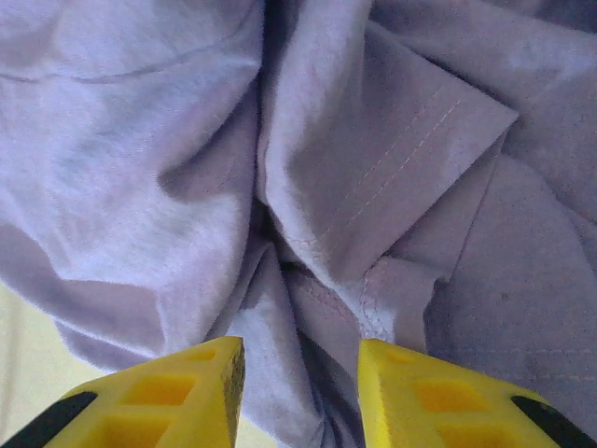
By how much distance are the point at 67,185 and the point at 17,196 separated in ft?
0.22

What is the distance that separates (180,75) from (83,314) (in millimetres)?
112

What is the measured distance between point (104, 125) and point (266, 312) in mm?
75

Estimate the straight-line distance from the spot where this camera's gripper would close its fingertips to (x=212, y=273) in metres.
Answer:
0.04

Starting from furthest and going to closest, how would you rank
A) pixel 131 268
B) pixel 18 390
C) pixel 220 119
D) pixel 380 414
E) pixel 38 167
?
pixel 18 390, pixel 38 167, pixel 131 268, pixel 220 119, pixel 380 414

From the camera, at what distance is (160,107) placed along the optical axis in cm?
10.0

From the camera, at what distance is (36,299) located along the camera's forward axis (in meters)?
0.16

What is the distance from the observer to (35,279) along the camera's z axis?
0.17 meters

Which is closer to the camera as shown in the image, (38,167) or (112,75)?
(112,75)

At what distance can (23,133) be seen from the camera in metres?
0.15

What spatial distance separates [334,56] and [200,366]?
0.250 ft

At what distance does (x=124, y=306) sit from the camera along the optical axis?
0.14 meters

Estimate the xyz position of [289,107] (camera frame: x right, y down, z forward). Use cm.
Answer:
(-0.2, -2.9, 9.1)

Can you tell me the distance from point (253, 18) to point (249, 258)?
0.07m

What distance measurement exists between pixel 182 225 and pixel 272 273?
0.03m

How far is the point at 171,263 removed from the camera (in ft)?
0.40

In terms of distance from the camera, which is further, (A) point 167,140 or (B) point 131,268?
(B) point 131,268

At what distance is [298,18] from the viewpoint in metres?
0.09

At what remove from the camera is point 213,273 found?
0.11m

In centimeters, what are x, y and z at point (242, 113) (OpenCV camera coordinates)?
(-1.5, -3.1, 10.2)

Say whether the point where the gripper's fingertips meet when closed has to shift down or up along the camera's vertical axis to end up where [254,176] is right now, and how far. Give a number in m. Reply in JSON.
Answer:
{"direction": "up", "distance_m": 0.047}

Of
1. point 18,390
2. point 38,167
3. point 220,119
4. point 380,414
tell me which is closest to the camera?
point 380,414

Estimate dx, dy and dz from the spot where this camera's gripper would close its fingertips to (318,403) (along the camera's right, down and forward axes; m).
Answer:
(0.006, 0.030, 0.035)

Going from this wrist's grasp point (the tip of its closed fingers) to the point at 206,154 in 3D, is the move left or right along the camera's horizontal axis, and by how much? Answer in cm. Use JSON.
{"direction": "left", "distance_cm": 2.7}

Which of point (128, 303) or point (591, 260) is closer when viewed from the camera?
point (591, 260)

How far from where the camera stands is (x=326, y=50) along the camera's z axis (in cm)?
8.8

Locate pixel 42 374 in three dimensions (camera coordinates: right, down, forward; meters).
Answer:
(-0.173, 0.102, 0.247)
